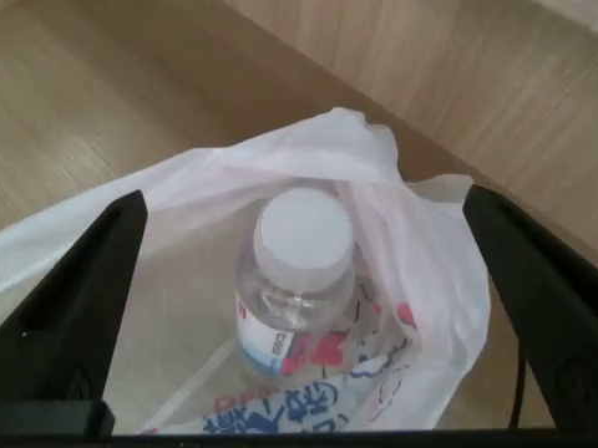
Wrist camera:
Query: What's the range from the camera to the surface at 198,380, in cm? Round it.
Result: 31 centimeters
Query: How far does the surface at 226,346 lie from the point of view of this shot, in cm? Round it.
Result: 32 centimeters
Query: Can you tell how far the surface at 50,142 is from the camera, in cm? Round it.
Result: 35 centimeters
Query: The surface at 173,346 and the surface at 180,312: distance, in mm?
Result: 27 millimeters
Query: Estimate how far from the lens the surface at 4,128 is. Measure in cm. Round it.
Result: 36 centimeters
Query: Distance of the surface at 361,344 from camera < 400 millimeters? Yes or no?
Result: yes
